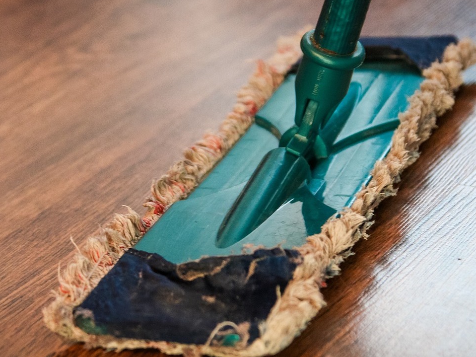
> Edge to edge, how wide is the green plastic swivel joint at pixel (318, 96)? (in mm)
37 mm
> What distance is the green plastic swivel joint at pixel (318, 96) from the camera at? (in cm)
104.5 cm
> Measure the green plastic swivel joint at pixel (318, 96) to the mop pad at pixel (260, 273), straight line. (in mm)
172 mm
